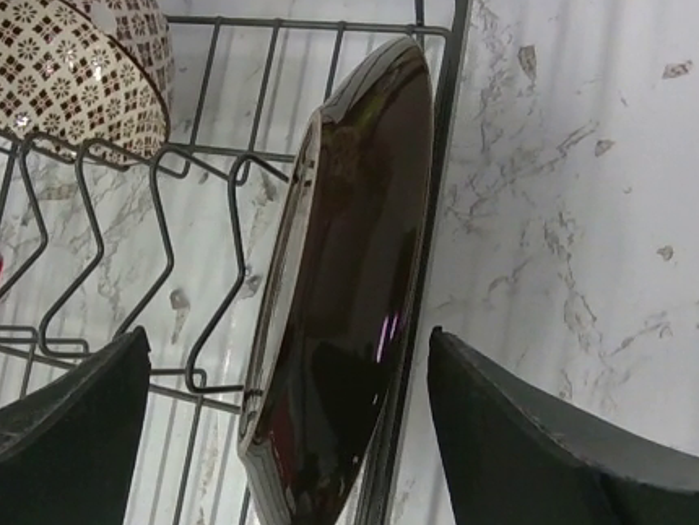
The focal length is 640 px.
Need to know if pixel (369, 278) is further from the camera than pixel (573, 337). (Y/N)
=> N.
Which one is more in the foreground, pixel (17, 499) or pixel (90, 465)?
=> Pixel (17, 499).
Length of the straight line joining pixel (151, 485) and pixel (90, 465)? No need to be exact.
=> About 8 inches.
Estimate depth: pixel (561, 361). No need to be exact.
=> About 10 inches.
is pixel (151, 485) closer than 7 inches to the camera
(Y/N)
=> N.
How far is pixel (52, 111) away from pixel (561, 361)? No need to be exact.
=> About 10 inches.
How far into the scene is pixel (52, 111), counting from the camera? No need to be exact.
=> About 11 inches.
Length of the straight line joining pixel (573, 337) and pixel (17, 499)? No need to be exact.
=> About 9 inches.
